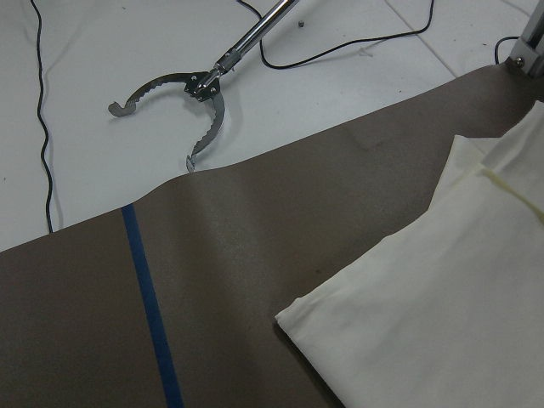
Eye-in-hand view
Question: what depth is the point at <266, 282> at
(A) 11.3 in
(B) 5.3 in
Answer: A

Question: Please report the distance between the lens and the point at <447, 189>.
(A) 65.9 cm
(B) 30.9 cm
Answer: B

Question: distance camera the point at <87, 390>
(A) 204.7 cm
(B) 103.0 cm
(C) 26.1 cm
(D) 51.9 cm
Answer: C

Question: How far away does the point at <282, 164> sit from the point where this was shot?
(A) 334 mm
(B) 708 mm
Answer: A

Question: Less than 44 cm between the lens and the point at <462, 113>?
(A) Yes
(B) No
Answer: A

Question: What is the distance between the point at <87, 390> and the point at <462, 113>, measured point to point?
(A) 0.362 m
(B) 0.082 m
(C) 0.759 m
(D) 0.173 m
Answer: A

